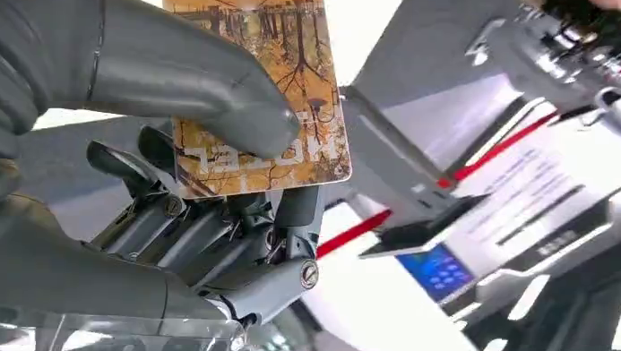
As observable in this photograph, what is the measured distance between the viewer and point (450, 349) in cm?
314.8

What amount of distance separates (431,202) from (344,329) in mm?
2001

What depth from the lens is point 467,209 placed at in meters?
1.46

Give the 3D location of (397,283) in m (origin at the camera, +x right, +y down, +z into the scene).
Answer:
(0.760, 0.955, 3.423)

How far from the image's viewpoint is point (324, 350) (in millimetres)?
1441

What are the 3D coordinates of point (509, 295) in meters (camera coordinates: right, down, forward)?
(2.390, 1.448, 4.731)

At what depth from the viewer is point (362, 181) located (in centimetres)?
158.2

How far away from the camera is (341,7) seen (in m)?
0.53

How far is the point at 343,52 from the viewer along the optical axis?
0.61 metres

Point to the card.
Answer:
(265, 25)

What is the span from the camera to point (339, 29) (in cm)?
56.0

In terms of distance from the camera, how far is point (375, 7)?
58.2 cm
